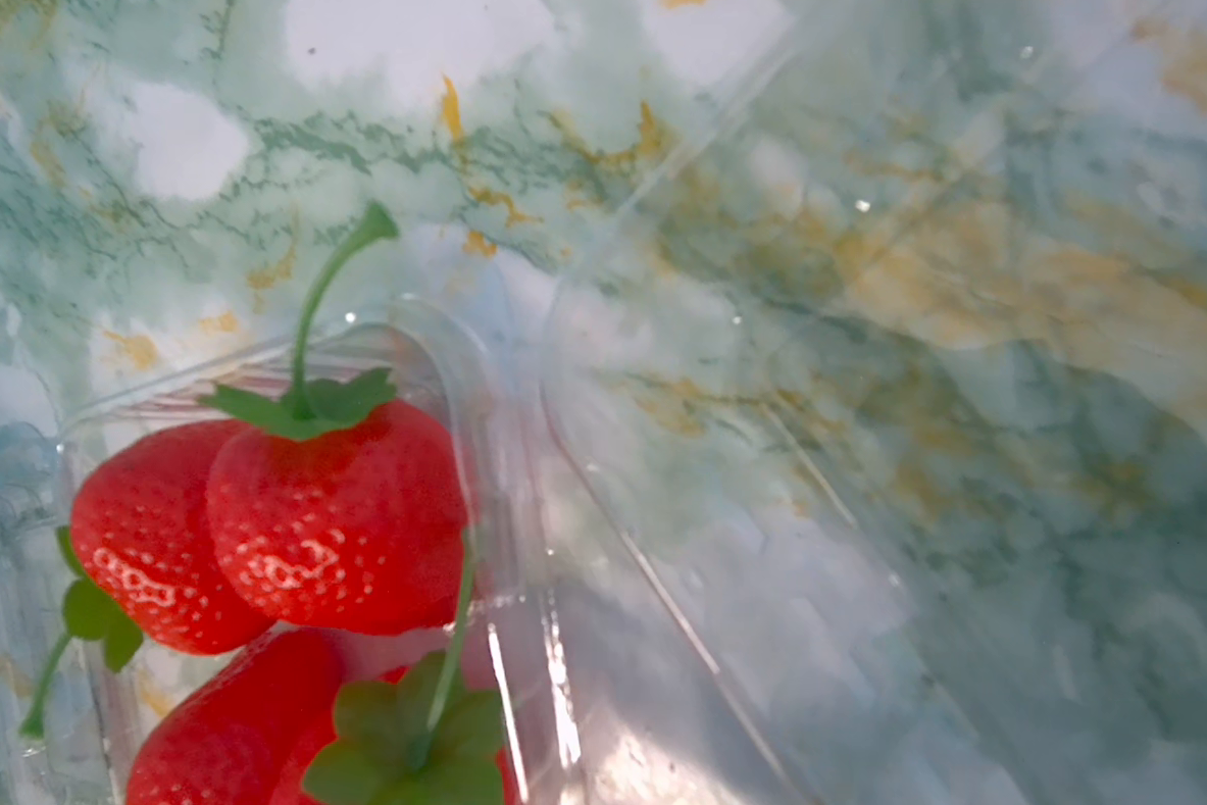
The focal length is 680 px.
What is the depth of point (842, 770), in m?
0.098
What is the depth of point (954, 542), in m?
0.089
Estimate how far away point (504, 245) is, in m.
0.114
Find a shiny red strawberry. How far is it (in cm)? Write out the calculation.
Location: (142, 537)
Endpoints: (149, 435), (182, 651)
Size in pixels = sqrt((182 - 149)^2 + (651 - 435)^2) = 219 px
Physical size ≈ 3.5 cm
Distance = focal length * physical size / size in pixels = 680 * 3.5 / 219 = 10.9 cm
